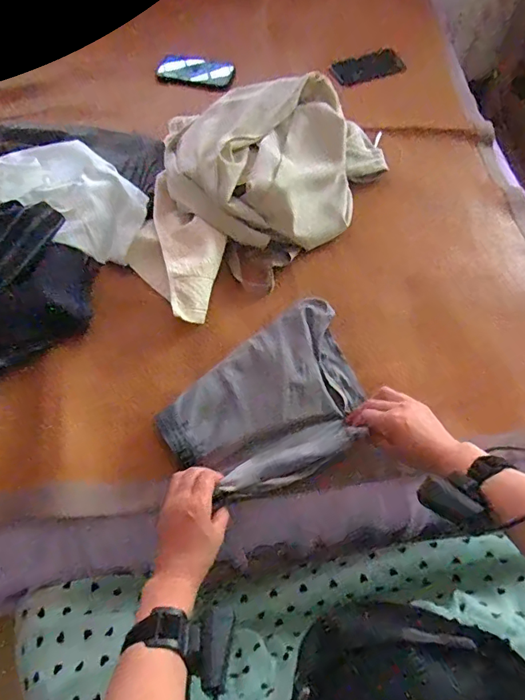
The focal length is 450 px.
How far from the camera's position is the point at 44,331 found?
0.680 m

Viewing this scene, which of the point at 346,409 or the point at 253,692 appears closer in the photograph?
the point at 253,692

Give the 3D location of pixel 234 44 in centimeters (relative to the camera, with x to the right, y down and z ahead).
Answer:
(-6.7, -74.3, 110.2)

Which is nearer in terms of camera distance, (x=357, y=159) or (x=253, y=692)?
(x=253, y=692)

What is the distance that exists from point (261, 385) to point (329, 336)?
14.1 cm

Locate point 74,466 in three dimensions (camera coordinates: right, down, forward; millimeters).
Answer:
(-250, 155, 602)

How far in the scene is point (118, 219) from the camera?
0.748 m

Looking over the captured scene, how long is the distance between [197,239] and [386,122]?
1.919 ft

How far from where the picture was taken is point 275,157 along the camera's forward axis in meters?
0.716

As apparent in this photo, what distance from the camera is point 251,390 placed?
615 millimetres

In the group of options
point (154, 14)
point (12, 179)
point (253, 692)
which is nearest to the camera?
point (253, 692)

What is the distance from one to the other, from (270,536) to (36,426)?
358 millimetres

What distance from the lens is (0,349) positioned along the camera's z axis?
65.7cm

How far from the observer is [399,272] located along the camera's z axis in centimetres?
74.4

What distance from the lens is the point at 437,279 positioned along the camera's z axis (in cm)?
74.0

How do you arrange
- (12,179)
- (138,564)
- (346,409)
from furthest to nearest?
(12,179) → (346,409) → (138,564)

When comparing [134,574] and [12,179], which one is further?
[12,179]

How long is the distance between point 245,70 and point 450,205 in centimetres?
65.0

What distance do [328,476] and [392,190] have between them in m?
0.533

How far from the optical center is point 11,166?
0.714m

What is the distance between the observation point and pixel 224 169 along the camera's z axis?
0.695 meters

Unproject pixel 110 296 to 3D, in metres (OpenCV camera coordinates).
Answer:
(-0.244, -0.086, 0.726)

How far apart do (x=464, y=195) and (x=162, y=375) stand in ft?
2.089
